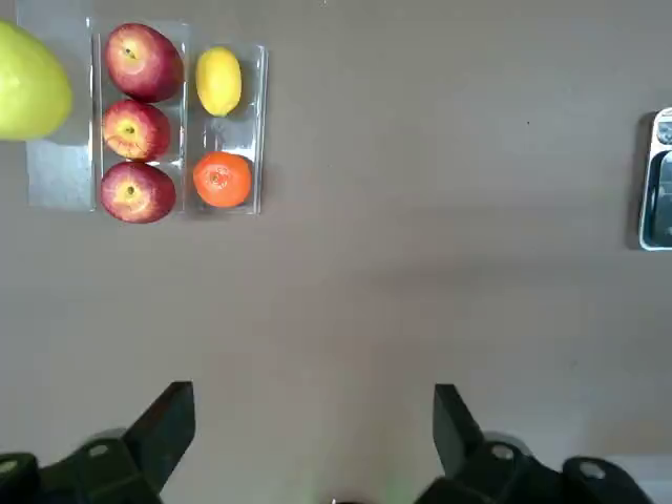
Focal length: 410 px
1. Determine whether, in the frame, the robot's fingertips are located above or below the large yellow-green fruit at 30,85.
below
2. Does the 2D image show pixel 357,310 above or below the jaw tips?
above
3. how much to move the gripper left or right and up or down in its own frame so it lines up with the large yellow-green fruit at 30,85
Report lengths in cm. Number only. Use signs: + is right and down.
-29.0, -18.5
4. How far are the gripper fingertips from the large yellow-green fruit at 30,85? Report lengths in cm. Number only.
42.7
